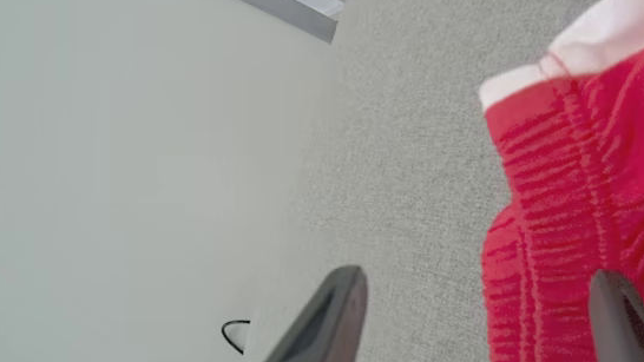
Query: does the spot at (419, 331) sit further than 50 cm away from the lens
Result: no
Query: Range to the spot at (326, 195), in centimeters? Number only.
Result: 41.2
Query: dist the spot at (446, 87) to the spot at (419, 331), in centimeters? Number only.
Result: 12.8
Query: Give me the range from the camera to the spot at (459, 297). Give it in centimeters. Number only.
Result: 23.1
